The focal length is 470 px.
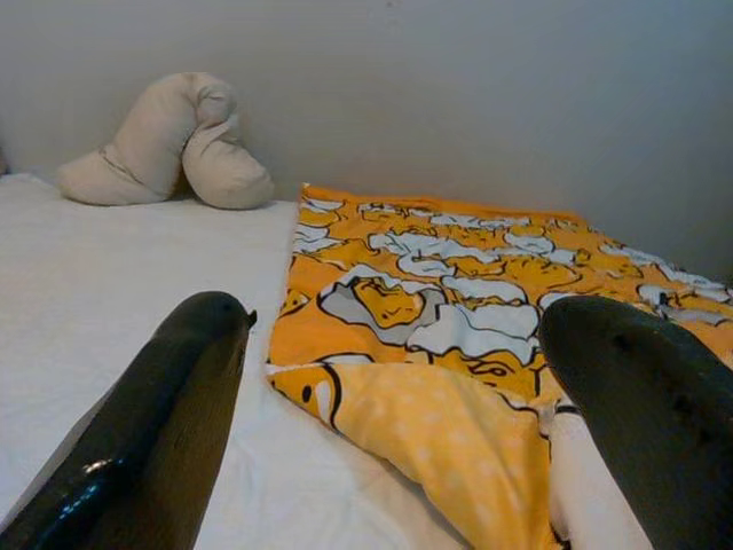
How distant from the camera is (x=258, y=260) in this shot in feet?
2.47

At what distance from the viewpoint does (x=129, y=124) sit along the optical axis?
1.00 meters

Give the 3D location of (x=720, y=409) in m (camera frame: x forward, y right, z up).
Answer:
(0.060, 0.046, -0.018)

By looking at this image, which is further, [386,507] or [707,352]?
[386,507]

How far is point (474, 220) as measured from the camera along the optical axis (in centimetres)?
108.2

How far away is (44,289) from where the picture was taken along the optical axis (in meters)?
0.59

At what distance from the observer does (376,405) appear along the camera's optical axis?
357mm

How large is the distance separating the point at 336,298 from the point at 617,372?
507 millimetres

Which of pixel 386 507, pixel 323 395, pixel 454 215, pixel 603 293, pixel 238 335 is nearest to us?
pixel 238 335

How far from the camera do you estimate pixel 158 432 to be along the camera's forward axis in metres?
0.06

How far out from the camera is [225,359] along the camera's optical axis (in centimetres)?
8.3

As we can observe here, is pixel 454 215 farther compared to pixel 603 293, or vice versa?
pixel 454 215

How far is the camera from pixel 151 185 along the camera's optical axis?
102.2cm

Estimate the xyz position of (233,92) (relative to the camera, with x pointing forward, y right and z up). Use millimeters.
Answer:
(1043, -298, 411)

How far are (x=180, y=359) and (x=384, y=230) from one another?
87.3cm

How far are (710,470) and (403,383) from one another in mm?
317

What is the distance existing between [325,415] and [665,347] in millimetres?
339

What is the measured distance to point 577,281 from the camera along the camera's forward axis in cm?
74.2

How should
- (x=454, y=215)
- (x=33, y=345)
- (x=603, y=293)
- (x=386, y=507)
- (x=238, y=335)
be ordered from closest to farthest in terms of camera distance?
(x=238, y=335) < (x=386, y=507) < (x=33, y=345) < (x=603, y=293) < (x=454, y=215)

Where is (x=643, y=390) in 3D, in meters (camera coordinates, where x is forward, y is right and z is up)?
(0.072, 0.043, -0.018)

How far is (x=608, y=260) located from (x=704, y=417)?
893mm

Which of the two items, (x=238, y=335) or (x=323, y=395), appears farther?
(x=323, y=395)

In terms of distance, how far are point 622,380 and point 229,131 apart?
1.08m
